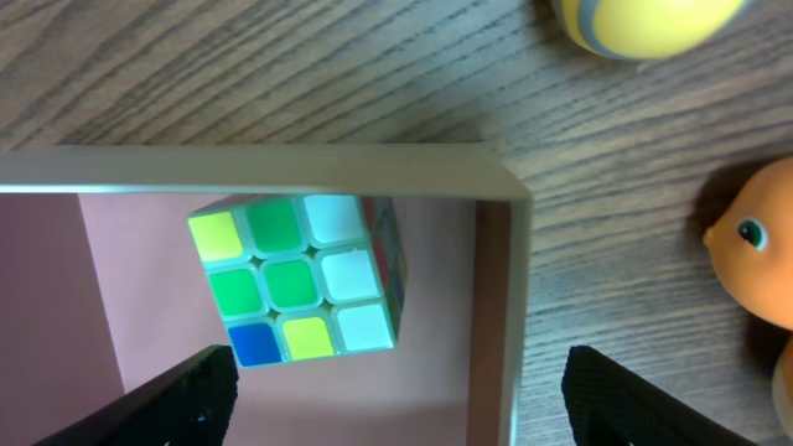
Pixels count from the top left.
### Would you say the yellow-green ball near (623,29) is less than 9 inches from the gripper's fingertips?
yep

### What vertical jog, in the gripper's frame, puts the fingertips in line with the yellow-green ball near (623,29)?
up: 2.9 inches

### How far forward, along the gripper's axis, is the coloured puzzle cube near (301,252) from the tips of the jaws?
approximately 1.3 inches

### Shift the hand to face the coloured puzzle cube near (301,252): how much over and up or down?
left: 1.1 inches, up: 0.5 inches

